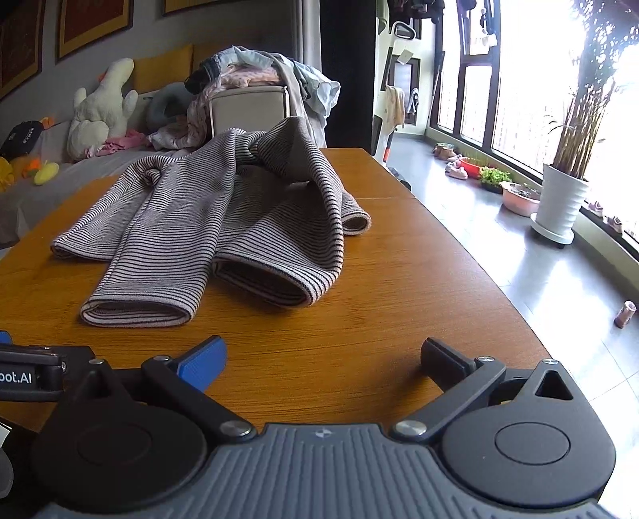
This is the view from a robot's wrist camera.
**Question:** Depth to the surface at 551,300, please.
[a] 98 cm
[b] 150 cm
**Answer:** a

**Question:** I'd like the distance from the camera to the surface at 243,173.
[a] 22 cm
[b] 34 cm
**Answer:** b

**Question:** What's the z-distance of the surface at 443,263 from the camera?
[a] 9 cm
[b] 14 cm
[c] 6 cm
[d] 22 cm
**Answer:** d

